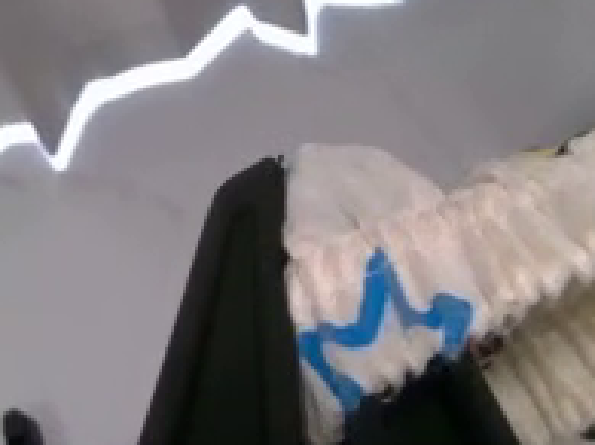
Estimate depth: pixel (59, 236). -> approximately 1.37 m
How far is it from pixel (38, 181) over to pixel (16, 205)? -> approximately 0.05 m
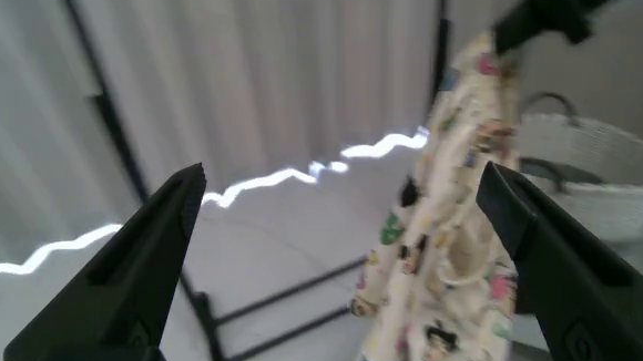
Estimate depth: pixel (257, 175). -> approximately 1.58 m
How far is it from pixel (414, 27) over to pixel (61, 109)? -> approximately 1.35 m
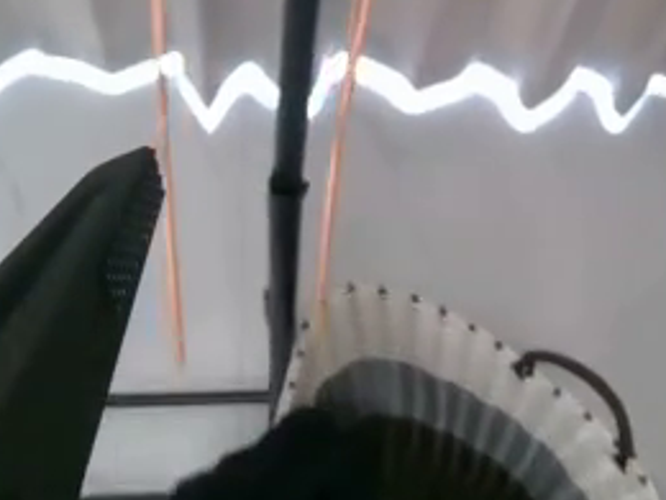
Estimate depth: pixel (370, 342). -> approximately 0.97 m
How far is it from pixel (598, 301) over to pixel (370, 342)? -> approximately 0.60 m
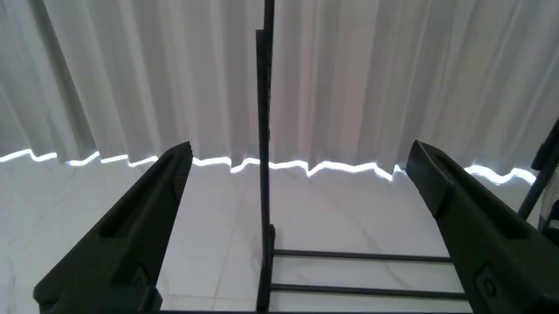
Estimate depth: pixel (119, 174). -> approximately 1.39 m
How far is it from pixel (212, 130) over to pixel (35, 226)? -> approximately 0.81 m
